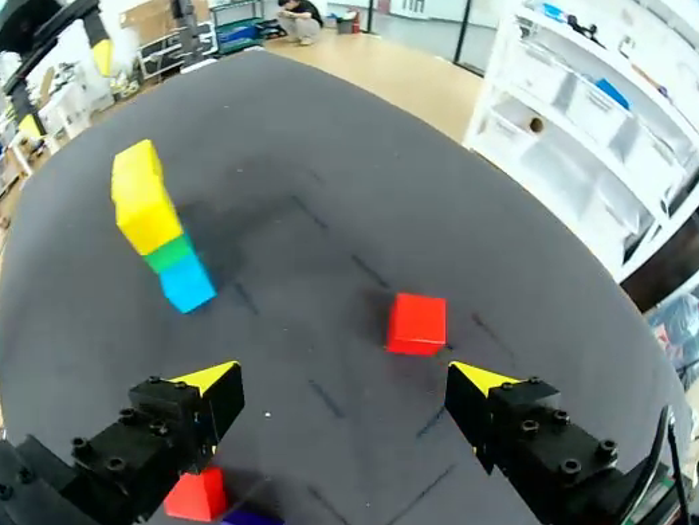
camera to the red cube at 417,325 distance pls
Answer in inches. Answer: Approx. 6.3 inches.
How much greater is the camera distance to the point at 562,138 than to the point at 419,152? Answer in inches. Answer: Approx. 45.0 inches.
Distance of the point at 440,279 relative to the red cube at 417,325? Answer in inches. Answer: Approx. 2.5 inches.
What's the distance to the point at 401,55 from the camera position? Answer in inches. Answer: Approx. 103.3 inches.
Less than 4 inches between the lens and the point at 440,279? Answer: Nope.
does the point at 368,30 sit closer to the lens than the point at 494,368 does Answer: Nope.
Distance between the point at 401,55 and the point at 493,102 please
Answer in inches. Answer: Approx. 84.2 inches.
